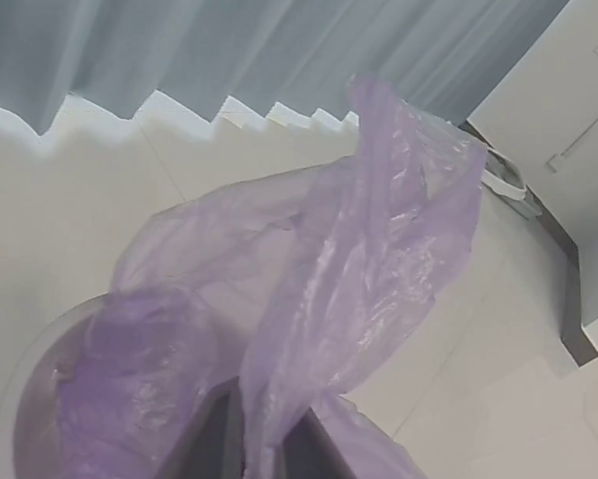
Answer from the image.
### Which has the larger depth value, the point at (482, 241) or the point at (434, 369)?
I think the point at (482, 241).

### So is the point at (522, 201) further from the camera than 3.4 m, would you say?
No.

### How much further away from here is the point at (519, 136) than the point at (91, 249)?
Looks like 1.70 m.

